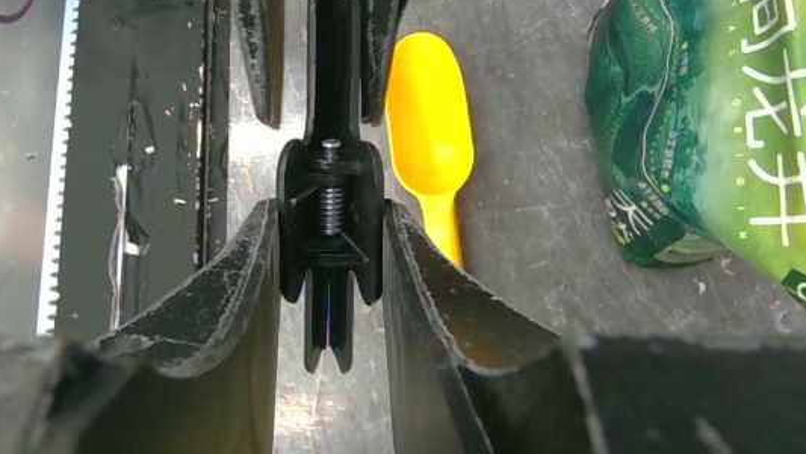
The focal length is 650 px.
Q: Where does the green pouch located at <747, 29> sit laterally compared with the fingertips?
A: 21.6 centimeters right
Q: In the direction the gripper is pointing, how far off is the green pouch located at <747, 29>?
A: approximately 17.6 centimeters
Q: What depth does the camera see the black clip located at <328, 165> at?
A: approximately 14.4 centimeters
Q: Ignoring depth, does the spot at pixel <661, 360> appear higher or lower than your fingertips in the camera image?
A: lower
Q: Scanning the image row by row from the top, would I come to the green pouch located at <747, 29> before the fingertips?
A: yes
